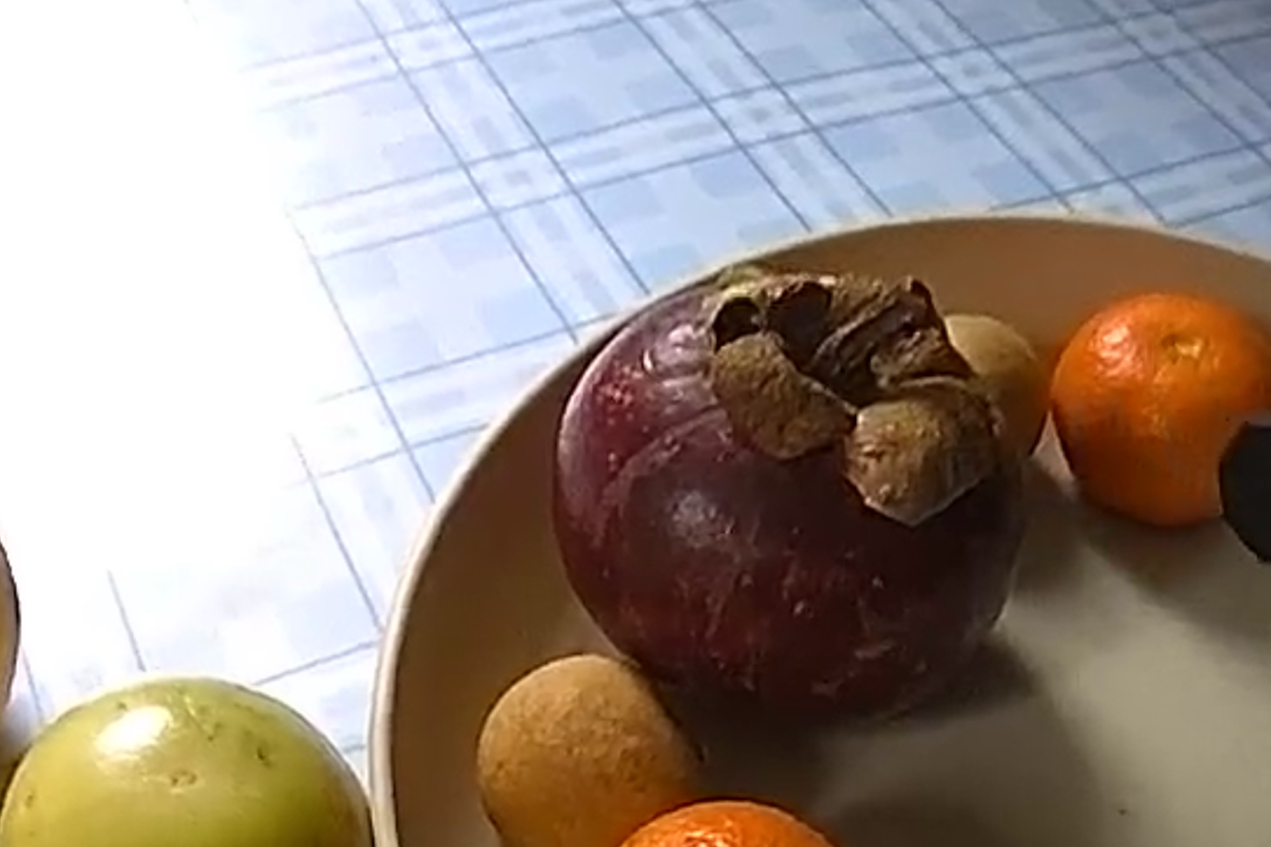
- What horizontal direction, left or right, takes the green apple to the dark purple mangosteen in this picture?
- right
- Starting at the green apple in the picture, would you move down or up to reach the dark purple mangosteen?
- up
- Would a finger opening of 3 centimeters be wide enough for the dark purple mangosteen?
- no
